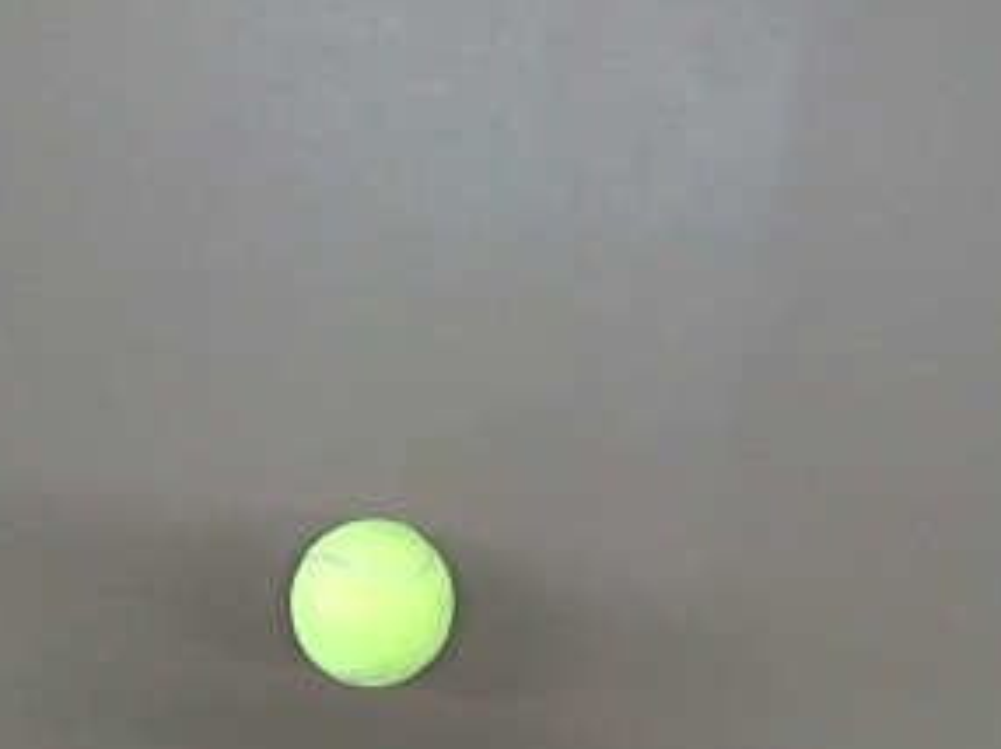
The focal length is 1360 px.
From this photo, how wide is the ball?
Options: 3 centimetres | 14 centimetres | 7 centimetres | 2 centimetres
7 centimetres
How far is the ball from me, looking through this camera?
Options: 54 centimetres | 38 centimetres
54 centimetres
